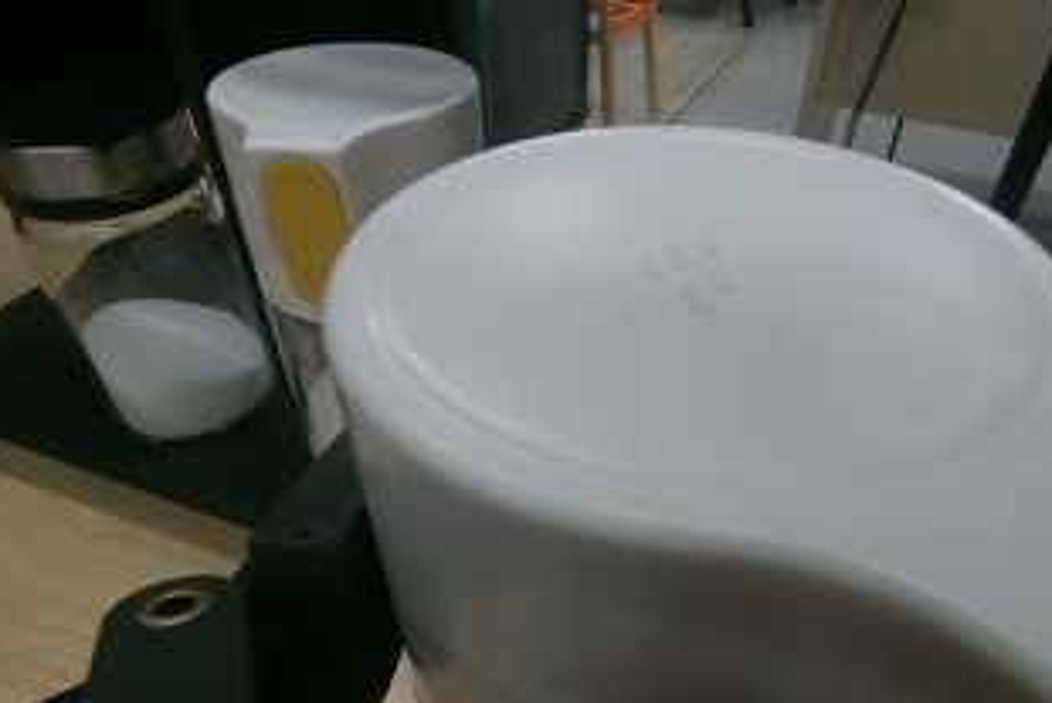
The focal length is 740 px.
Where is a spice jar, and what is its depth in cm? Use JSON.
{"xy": [93, 157], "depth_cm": 19.6}
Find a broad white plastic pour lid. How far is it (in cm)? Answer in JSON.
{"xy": [700, 337], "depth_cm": 5.2}
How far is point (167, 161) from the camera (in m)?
0.210
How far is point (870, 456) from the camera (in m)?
0.045
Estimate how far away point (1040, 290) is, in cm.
5.7
